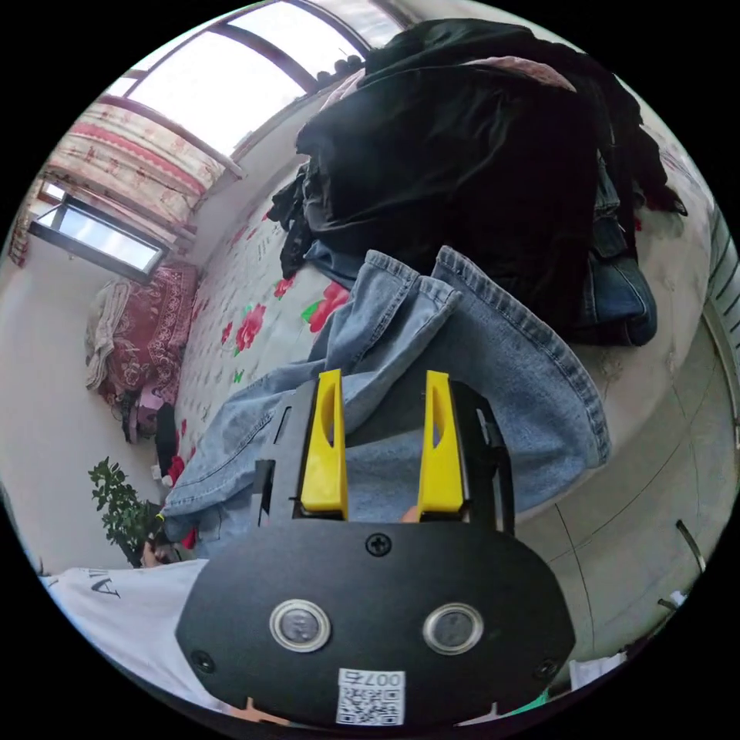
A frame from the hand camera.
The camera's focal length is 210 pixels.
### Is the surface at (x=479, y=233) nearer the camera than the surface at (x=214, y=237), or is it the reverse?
surface at (x=479, y=233)

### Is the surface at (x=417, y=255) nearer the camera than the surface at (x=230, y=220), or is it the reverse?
surface at (x=417, y=255)

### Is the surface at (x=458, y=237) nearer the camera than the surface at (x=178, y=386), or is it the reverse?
surface at (x=458, y=237)

